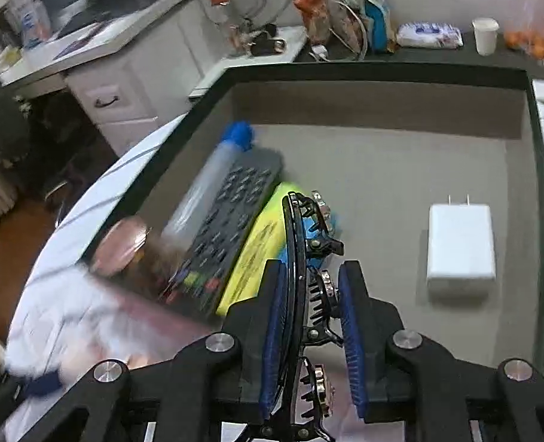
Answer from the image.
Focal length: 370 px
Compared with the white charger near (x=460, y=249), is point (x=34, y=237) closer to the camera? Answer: No
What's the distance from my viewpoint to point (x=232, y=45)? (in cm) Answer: 110.1 cm
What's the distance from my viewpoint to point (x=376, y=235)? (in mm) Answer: 234 mm
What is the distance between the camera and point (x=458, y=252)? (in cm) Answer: 18.2 cm
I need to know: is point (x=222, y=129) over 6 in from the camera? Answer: Yes
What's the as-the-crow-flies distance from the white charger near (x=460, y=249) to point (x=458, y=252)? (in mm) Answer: 2 mm
